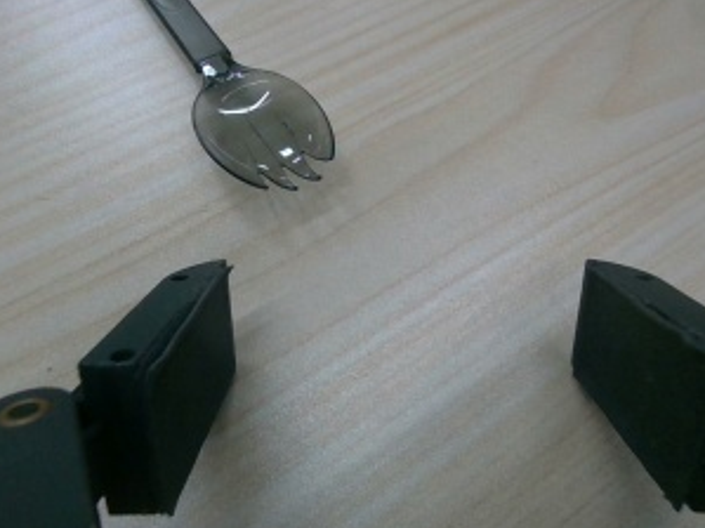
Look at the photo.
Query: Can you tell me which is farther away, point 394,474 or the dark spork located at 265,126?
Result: My answer is the dark spork located at 265,126.
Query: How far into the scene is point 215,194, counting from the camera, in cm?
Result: Somewhere near 13.0 cm.
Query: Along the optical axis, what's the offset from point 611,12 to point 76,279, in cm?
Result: -4.7 cm, approximately.
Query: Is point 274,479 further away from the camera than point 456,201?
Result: No
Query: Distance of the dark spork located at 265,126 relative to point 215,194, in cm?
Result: It's about 2.1 cm.
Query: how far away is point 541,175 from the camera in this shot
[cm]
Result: That's 13.2 cm.
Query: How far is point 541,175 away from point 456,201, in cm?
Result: They're about 2.5 cm apart.
